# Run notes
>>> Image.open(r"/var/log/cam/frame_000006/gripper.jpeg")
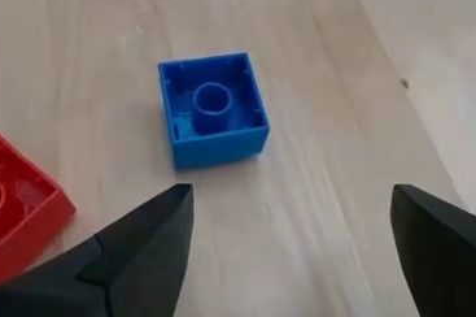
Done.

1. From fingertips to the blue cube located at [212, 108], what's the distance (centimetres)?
5.1
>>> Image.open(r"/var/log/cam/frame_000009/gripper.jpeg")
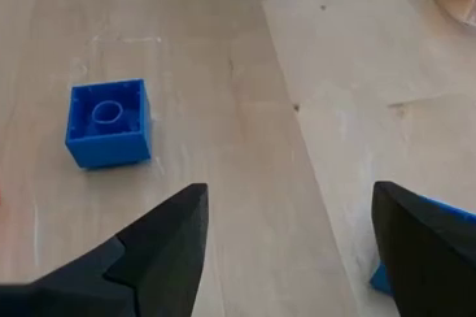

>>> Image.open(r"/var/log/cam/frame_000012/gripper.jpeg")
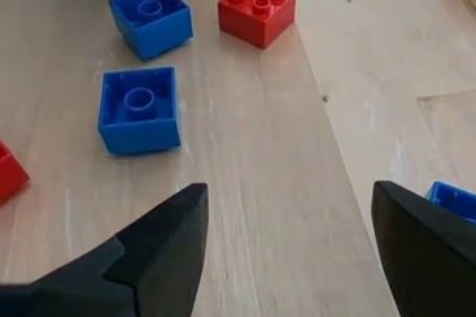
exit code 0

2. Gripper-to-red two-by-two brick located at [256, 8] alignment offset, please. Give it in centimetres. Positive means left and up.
[+0.9, +3.6]
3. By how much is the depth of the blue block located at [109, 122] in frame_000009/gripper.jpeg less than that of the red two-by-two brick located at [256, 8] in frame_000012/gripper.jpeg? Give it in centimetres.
4.5
